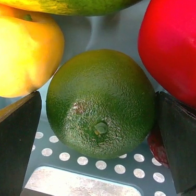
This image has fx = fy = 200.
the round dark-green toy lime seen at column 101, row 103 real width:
69 millimetres.
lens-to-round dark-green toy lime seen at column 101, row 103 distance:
113 millimetres.
